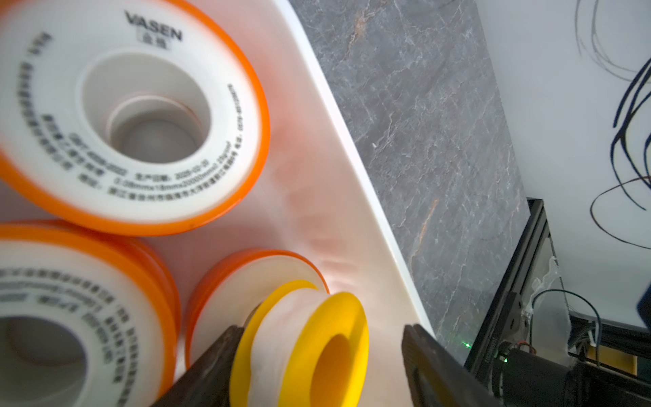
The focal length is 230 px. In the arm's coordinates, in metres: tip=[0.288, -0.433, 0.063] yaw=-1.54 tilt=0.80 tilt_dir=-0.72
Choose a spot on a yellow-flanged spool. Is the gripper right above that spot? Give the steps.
Yellow-flanged spool: at (302, 348)
Spot straight below the gripper: (323, 334)
Gap right in the picture: about -0.019 m
Gap up in the picture: about 0.007 m (measured in the arm's xy plane; from this camera angle, the point appears below the landing spot)
Picture right, in the arm's axes = (cos(yaw), sin(yaw)) = (cos(-1.54), sin(-1.54)) = (0.031, -1.000)
Picture up, in the arm's axes = (-sin(yaw), cos(yaw)) = (1.000, 0.031)
Move = gap right * picture right + gap up * picture up = -0.019 * (0.031, -1.000) + 0.007 * (1.000, 0.031) = (0.006, 0.019) m
Goal = tip + move = (0.288, -0.433) + (0.006, 0.019) = (0.294, -0.414) m
Length of the move = sqrt(0.006^2 + 0.019^2) = 0.01992 m
Lined up (within 0.02 m)? 0.01992 < 0.02, so yes
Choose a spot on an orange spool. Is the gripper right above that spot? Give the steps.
Orange spool: at (246, 282)
Spot straight below the gripper: (323, 334)
Gap right in the picture: about -0.026 m
Gap up in the picture: about 0.020 m
Picture right, in the arm's axes = (cos(yaw), sin(yaw)) = (cos(-1.54), sin(-1.54)) = (0.031, -1.000)
Picture up, in the arm's axes = (-sin(yaw), cos(yaw)) = (1.000, 0.031)
Move = gap right * picture right + gap up * picture up = -0.026 * (0.031, -1.000) + 0.020 * (1.000, 0.031) = (0.019, 0.027) m
Goal = tip + move = (0.288, -0.433) + (0.019, 0.027) = (0.307, -0.406) m
Length of the move = sqrt(0.019^2 + 0.027^2) = 0.033 m
Lined up (within 0.02 m)? 0.033 >= 0.02, so no
